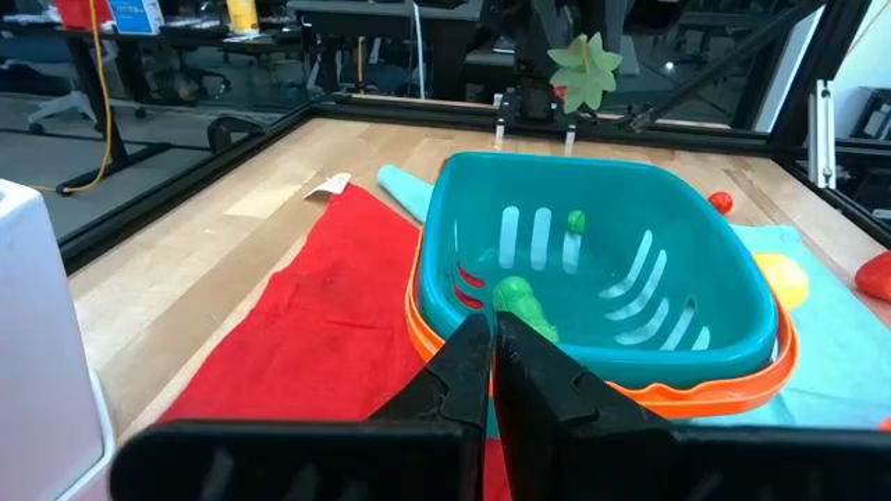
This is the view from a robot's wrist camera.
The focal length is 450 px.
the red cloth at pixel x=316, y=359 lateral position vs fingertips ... Left 0.092 m.
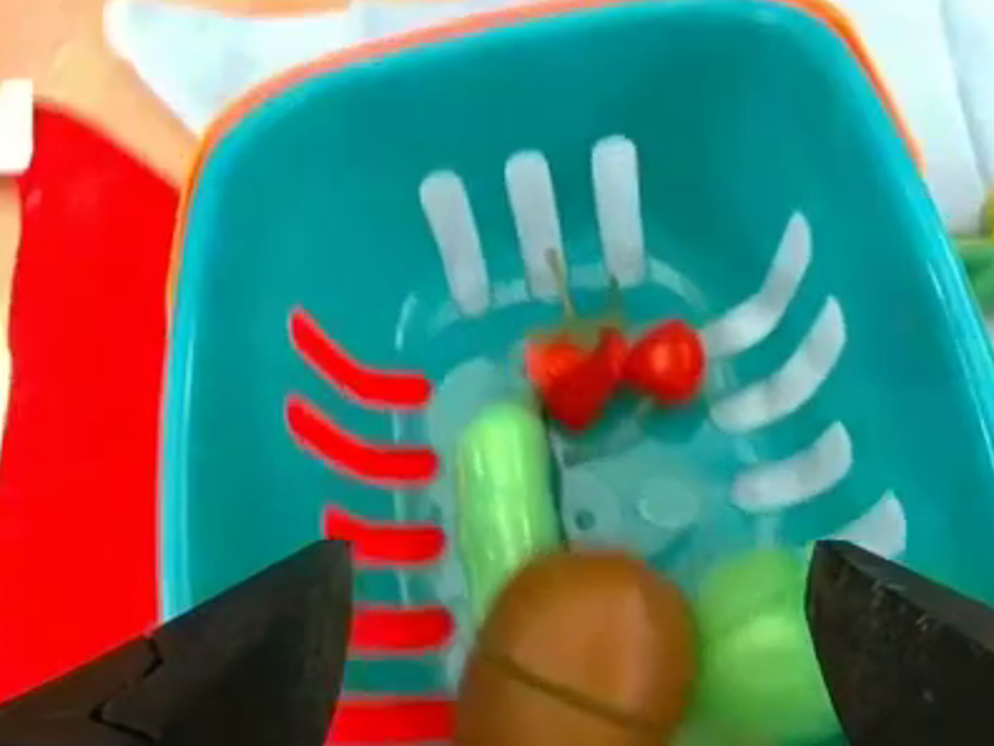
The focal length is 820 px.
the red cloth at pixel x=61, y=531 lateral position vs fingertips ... Left 0.160 m.
